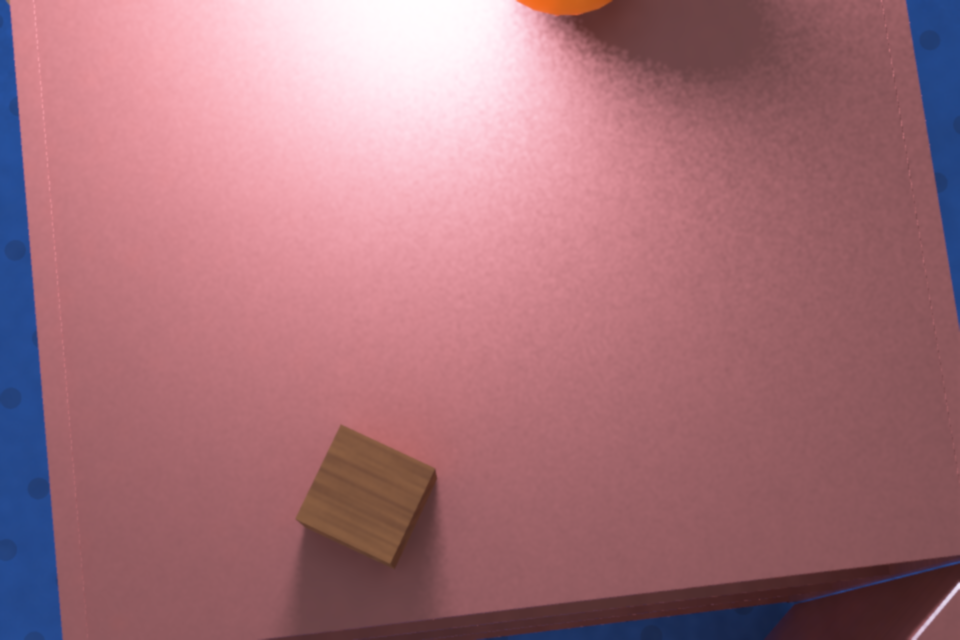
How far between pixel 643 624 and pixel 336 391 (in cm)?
43.7

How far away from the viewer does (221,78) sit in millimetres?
698

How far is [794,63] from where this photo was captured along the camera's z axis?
0.699 meters

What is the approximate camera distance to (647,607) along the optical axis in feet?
3.060

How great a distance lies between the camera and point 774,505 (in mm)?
672

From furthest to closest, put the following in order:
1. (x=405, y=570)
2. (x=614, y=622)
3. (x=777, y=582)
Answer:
(x=614, y=622), (x=777, y=582), (x=405, y=570)

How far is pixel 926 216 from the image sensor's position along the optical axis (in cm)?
68.9

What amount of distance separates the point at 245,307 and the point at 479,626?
29.7cm

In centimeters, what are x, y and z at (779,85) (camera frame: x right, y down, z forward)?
(10.2, -8.0, 69.8)

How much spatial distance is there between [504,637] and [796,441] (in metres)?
0.425

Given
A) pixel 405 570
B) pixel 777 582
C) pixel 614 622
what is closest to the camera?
pixel 405 570

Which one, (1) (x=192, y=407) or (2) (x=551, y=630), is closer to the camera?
(1) (x=192, y=407)

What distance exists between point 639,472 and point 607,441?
0.048 feet

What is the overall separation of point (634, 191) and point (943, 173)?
47.1 centimetres

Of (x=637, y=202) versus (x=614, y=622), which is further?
(x=614, y=622)

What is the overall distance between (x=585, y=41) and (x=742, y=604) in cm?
45.1

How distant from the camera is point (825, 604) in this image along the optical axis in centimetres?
94.8

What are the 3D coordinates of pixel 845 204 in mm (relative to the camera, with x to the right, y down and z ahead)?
(124, -39, 690)

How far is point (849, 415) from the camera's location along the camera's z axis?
67.8 centimetres

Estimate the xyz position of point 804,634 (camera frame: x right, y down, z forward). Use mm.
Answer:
(148, 144, 930)

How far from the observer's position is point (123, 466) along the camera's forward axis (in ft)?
2.214

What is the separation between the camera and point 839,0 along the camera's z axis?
70.3cm
